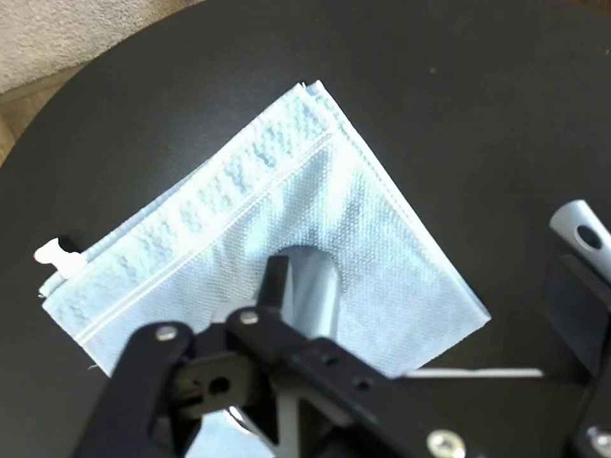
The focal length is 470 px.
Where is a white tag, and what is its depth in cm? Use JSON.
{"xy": [69, 263], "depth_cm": 53.6}
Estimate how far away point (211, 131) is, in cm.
48.6
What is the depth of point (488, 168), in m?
0.48
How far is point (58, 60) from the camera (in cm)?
122.6
